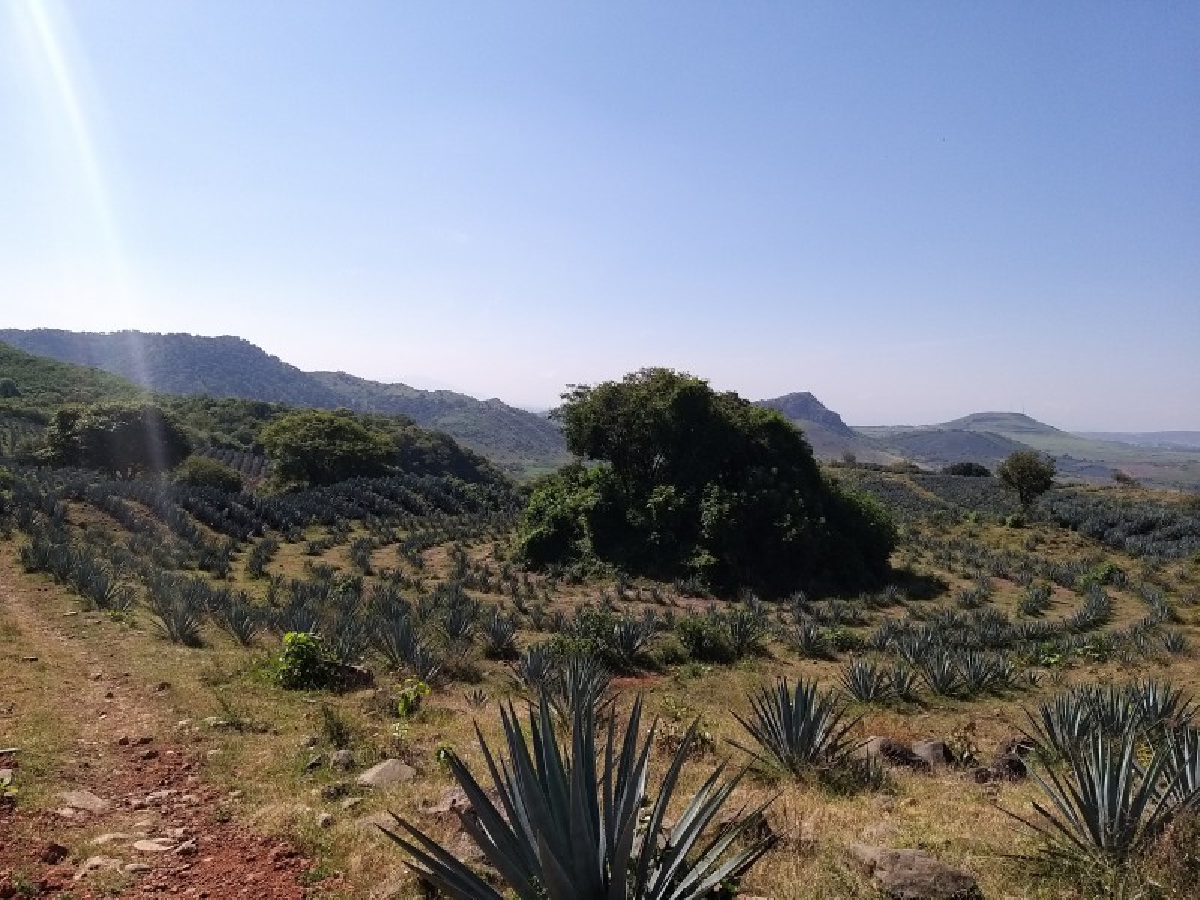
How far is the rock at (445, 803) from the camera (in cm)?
475.4
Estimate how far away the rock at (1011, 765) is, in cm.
665.4
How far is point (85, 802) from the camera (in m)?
4.957
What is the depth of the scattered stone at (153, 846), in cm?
440.2
